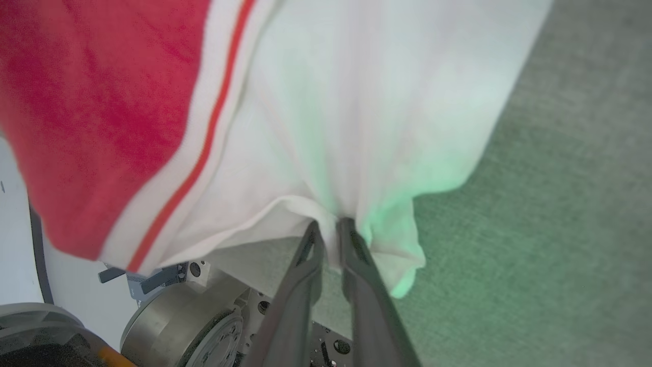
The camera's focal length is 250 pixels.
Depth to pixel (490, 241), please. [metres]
0.080m
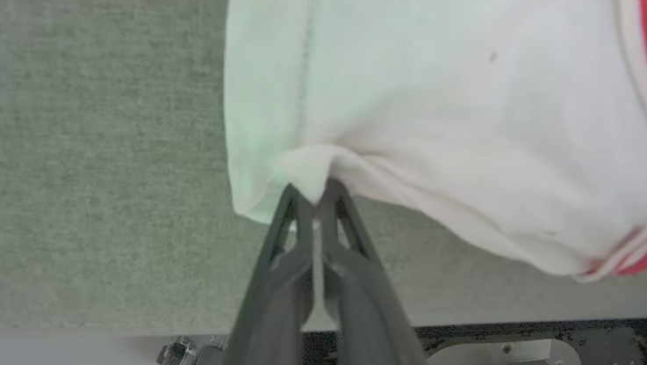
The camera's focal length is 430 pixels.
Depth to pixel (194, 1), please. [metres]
0.095m
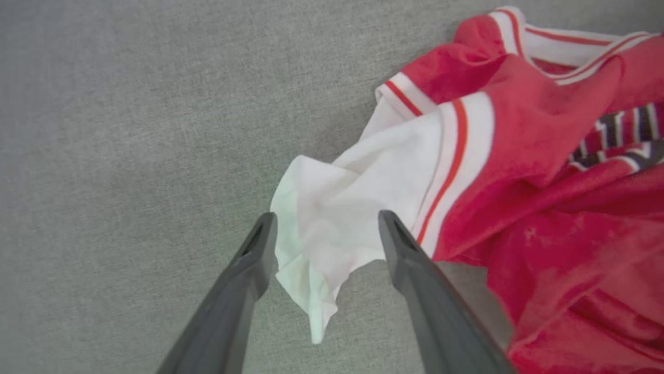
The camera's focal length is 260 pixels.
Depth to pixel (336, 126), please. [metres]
0.146m
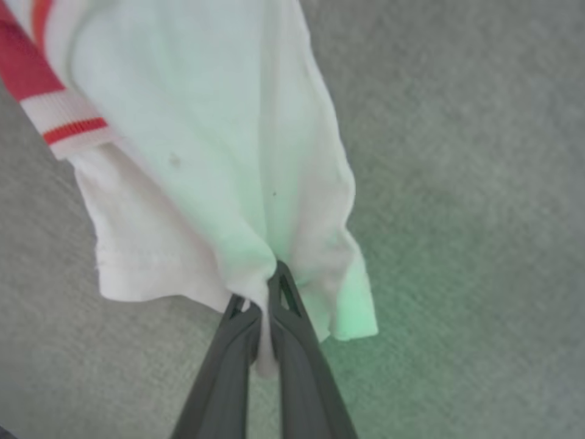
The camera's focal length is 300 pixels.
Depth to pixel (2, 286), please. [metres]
0.106m
